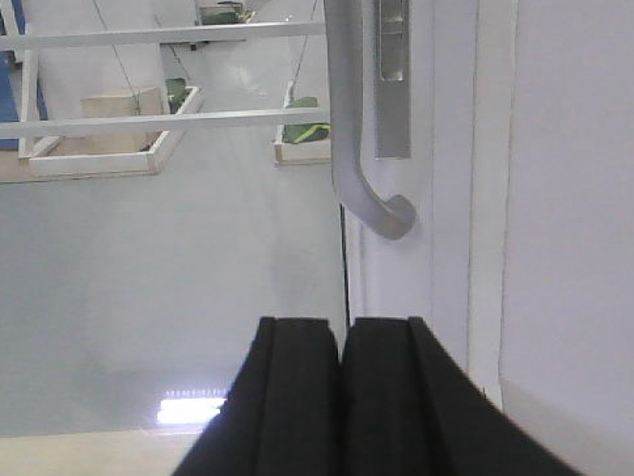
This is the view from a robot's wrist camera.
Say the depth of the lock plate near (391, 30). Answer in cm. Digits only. 44
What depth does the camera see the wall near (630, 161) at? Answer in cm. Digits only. 50
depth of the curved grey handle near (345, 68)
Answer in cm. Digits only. 42
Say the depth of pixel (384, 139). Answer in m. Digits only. 0.47
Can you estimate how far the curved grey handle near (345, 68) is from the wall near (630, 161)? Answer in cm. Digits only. 25
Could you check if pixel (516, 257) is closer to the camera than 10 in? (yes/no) no
